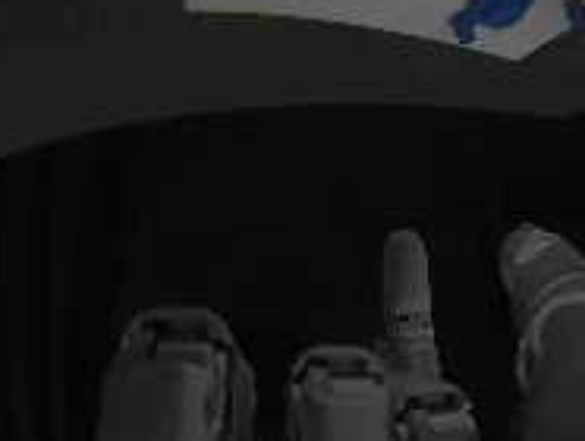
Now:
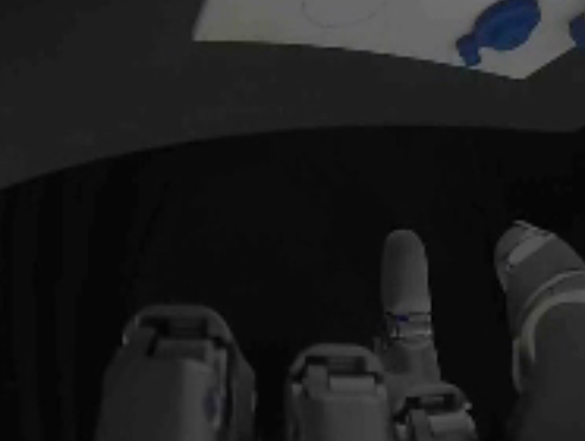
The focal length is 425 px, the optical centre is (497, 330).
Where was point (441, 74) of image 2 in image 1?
[434, 51]
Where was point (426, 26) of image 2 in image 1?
[419, 1]
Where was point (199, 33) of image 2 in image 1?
[190, 2]
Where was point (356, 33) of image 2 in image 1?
[349, 6]
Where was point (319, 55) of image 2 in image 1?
[311, 28]
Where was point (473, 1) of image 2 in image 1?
out of view
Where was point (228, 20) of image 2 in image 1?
out of view
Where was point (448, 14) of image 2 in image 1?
out of view
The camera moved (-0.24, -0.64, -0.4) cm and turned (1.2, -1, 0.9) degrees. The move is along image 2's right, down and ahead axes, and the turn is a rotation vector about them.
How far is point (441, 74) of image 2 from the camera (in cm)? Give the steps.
Same point in image 1: (434, 51)
Lens distortion: too large to triangulate
Depth ≈ 40.5 cm
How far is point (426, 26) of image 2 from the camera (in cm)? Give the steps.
Same point in image 1: (419, 1)
Lens distortion: too large to triangulate
Depth ≈ 30.7 cm
